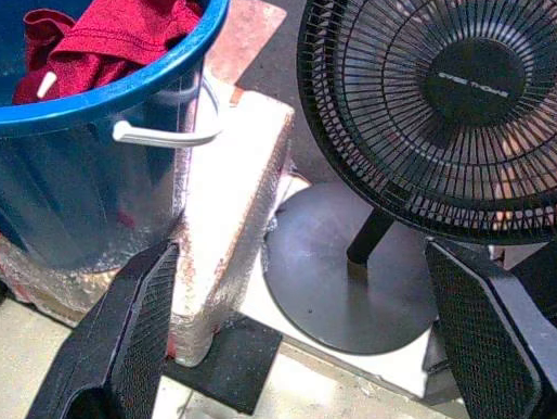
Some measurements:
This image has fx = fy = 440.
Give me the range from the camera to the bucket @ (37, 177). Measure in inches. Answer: About 11.9 inches
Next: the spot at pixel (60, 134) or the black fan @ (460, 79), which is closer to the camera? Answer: The spot at pixel (60, 134)
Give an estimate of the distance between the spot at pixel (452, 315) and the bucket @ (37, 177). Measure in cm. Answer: About 29.2 centimetres
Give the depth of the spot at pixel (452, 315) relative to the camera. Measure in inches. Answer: About 4.0 inches
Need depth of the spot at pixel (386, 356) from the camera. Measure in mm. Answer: About 764 millimetres
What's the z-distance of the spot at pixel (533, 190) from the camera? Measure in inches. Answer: About 17.0 inches
